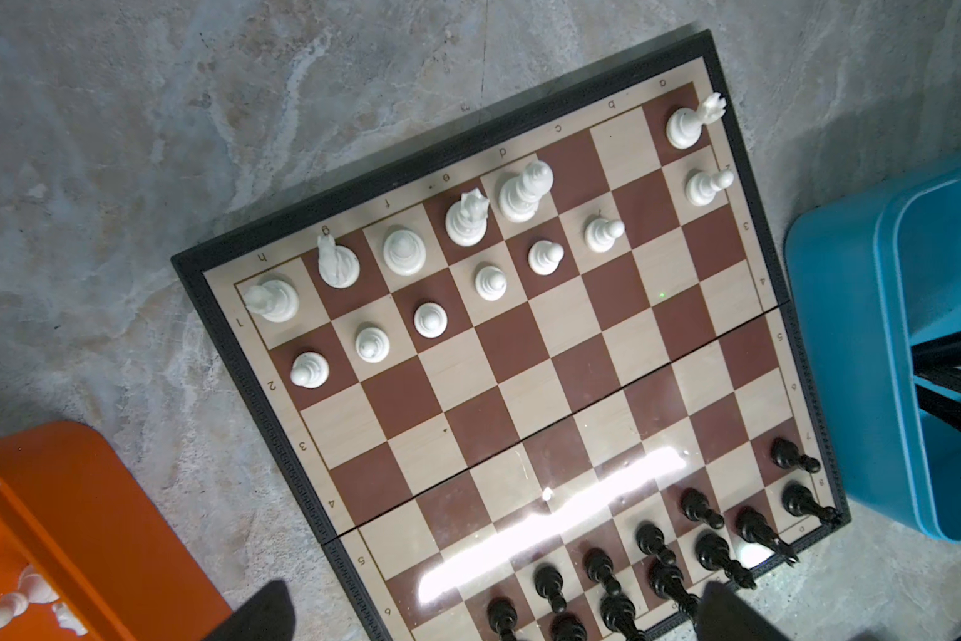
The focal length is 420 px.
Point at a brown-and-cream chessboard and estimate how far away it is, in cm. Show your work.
Position in the image: (551, 375)
Opposite edges: (439, 144), (649, 637)
Span in pixels = sqrt((649 - 439)**2 + (637 - 144)**2) = 536 px
Real span ~ 28.4 cm
Distance = focal length * real span / span in pixels = 420 * 28.4 / 536 = 22.3 cm
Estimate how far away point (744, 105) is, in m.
0.245
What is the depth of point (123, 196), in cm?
19.8
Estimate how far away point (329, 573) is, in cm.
23.3
